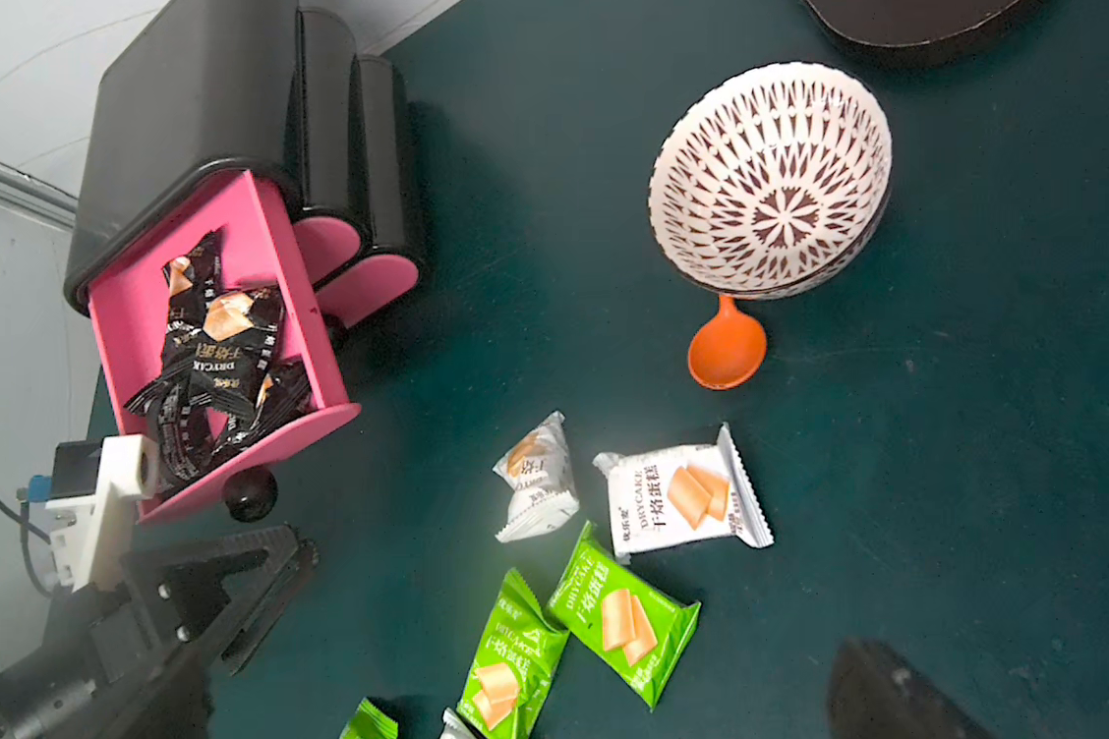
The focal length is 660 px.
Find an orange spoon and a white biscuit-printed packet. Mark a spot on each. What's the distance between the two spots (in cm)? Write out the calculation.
Orange spoon: pixel (730, 342), depth ≈ 35.8 cm
White biscuit-printed packet: pixel (684, 497), depth ≈ 33.8 cm
Difference in the image plane ≈ 7.9 cm
Depth difference = 35.8 − 33.8 = 2.0 cm
Straight-line distance = √(difference in the image plane² + depth difference²) = √(7.9² + 2.0²) = 8.1 cm
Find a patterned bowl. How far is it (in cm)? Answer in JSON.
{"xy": [770, 187], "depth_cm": 36.2}
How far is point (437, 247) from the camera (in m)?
0.52
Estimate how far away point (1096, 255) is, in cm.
28.6
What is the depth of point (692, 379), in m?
0.37
